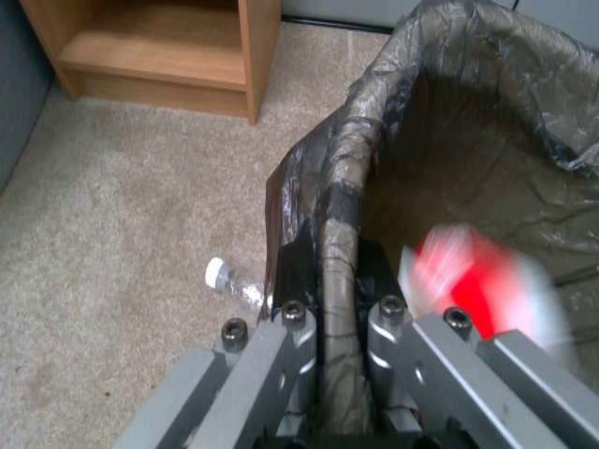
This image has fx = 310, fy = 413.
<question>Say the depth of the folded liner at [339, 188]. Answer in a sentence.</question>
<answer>The distance from the camera to the folded liner at [339, 188] is 12.1 cm.</answer>
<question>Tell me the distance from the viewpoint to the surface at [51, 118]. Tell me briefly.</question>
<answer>The surface at [51, 118] sits 56.9 cm from the camera.</answer>
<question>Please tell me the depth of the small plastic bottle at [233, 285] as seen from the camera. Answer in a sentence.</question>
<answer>The depth at the small plastic bottle at [233, 285] is 41.4 cm.</answer>
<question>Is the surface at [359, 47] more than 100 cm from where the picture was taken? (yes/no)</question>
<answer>No.</answer>
